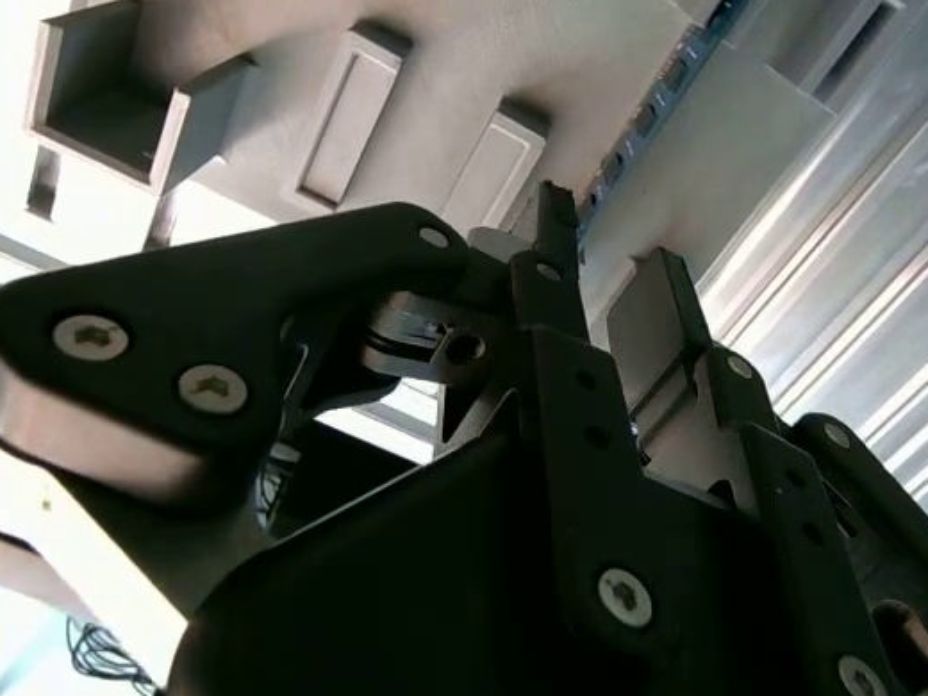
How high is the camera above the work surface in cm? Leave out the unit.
22.0
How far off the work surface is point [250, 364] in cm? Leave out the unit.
15.7
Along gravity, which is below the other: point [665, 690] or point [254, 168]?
point [254, 168]
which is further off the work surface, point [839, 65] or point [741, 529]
point [741, 529]
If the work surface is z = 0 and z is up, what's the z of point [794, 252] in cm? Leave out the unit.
0.0
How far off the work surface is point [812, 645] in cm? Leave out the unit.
17.7
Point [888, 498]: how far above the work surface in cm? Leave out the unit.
14.1
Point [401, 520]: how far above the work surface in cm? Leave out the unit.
17.0
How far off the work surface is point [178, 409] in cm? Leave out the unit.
16.6
